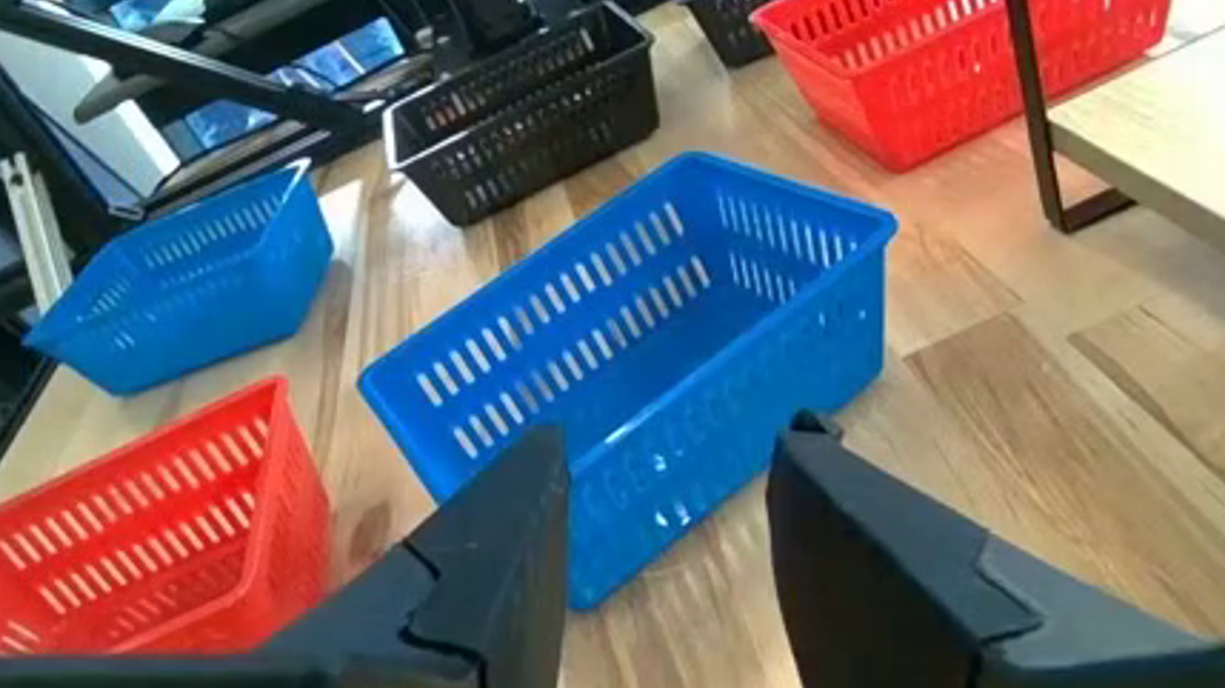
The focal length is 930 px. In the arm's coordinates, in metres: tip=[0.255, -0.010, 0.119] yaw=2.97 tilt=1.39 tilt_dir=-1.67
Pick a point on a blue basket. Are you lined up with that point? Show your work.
Blue basket: at (686, 324)
Going straight down, the gripper lands: below the image
Error right in the image: about -0.020 m
Error up in the image: about 0.228 m
Image right, in the arm's axes = (cos(yaw), sin(yaw)) = (cos(2.97), sin(2.97)) = (-0.985, 0.171)
Image up, in the arm's axes = (-sin(yaw), cos(yaw)) = (-0.171, -0.985)
Move = error right * image right + error up * image up = -0.020 * (-0.985, 0.171) + 0.228 * (-0.171, -0.985) = (-0.019, -0.228) m
Goal = tip + move = (0.255, -0.010) + (-0.019, -0.228) = (0.236, -0.238) m
Distance to move = sqrt((-0.019)^2 + (-0.228)^2) = 0.229 m
Lined up (within 0.02 m)? 0.229 >= 0.02, so no
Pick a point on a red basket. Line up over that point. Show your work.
Red basket: at (900, 4)
Going straight down, the gripper lands: below the image
Error right in the image: about 0.121 m
Error up in the image: about 0.387 m
Image right, in the arm's axes = (cos(yaw), sin(yaw)) = (cos(2.97), sin(2.97)) = (-0.985, 0.171)
Image up, in the arm's axes = (-sin(yaw), cos(yaw)) = (-0.171, -0.985)
Move = error right * image right + error up * image up = 0.121 * (-0.985, 0.171) + 0.387 * (-0.171, -0.985) = (-0.185, -0.361) m
Goal = tip + move = (0.255, -0.010) + (-0.185, -0.361) = (0.070, -0.371) m
Distance to move = sqrt((-0.185)^2 + (-0.361)^2) = 0.406 m
Lined up to begin with (within 0.02 m)? 0.406 >= 0.02, so no
